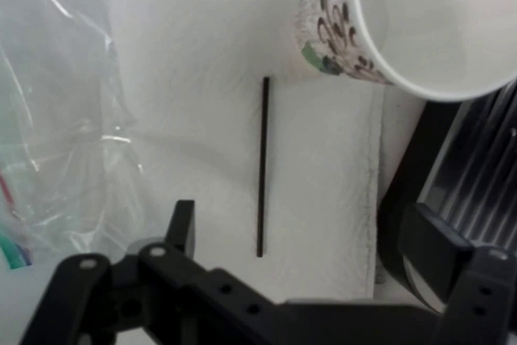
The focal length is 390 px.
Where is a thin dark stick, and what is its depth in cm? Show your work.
Pixel: (265, 81)
Edge pixels: (259, 257), (266, 77)
Span in pixels = sqrt((266 - 259)^2 + (257 - 77)^2) = 180 px
Physical span ≈ 12.3 cm
Depth = focal length * physical span / span in pixels = 390 * 12.3 / 180 = 26.6 cm
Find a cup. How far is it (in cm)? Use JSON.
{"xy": [440, 40], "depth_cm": 19.4}
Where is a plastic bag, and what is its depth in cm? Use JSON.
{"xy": [18, 119], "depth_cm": 23.4}
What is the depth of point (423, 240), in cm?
14.2
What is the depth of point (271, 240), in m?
0.27
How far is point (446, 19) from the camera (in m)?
0.20
